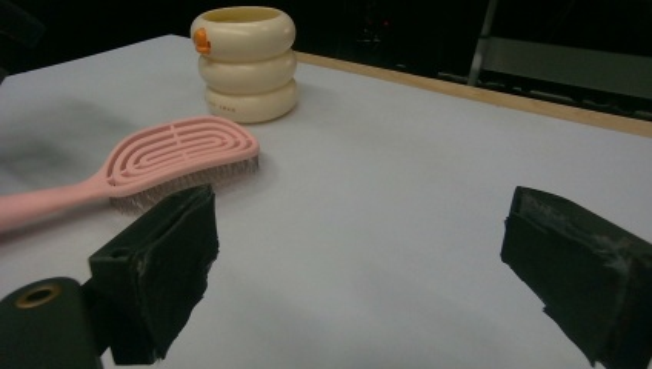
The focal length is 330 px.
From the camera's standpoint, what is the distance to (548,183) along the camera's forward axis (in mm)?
273

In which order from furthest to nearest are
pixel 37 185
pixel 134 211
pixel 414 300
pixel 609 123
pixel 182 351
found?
pixel 609 123
pixel 37 185
pixel 134 211
pixel 414 300
pixel 182 351

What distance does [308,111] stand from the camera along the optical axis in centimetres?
37.7

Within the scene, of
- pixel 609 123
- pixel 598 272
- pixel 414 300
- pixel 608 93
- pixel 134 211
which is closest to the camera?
pixel 598 272

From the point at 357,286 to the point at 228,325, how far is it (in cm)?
7.5

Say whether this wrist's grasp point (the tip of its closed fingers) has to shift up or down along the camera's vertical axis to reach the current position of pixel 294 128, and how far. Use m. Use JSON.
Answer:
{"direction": "up", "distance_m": 0.067}

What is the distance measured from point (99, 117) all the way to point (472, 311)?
0.408 meters

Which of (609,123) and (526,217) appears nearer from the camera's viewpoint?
(526,217)

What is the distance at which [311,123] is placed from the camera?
35.5 centimetres

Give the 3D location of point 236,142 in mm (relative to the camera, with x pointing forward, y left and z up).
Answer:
(268, 71, 35)

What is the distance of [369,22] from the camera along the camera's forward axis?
177.8cm

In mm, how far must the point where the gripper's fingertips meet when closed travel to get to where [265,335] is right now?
102

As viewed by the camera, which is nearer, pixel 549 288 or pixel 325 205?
pixel 549 288

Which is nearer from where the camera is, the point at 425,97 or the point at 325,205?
the point at 325,205

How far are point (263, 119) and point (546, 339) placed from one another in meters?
0.291

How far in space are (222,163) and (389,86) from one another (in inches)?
10.54

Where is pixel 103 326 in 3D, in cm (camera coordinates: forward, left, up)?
(6.3, 4.2, -2.7)

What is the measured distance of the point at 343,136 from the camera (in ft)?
1.096

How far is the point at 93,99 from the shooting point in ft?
1.332

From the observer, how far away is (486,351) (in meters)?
0.167

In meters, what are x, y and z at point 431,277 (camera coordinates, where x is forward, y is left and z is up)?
(0.202, -0.065, -0.056)

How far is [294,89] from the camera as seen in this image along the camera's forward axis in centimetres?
36.4

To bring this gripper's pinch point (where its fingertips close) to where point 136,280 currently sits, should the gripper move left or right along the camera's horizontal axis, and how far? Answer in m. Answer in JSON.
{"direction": "left", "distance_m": 0.043}

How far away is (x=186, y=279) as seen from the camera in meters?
0.075

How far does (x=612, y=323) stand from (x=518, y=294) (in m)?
0.152

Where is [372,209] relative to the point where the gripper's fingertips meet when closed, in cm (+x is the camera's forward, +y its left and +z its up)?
(13.7, -2.7, -1.0)

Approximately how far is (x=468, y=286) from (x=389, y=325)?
0.182ft
